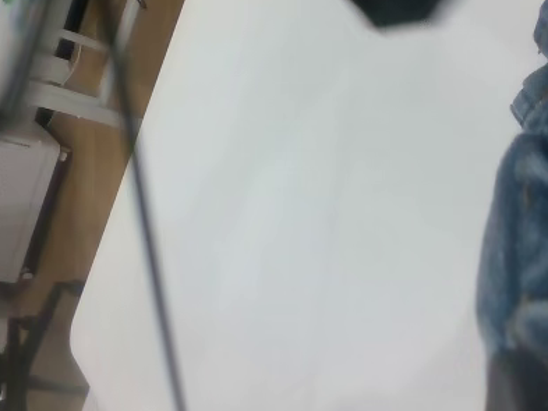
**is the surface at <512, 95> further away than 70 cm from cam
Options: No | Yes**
No

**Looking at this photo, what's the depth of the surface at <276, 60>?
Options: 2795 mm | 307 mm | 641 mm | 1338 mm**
641 mm

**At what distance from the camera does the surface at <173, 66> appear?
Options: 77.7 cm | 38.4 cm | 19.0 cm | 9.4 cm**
77.7 cm

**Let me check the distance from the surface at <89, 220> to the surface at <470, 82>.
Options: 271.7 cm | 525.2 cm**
271.7 cm

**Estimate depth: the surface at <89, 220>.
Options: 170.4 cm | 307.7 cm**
307.7 cm

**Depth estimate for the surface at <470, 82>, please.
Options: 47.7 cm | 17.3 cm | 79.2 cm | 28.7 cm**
47.7 cm

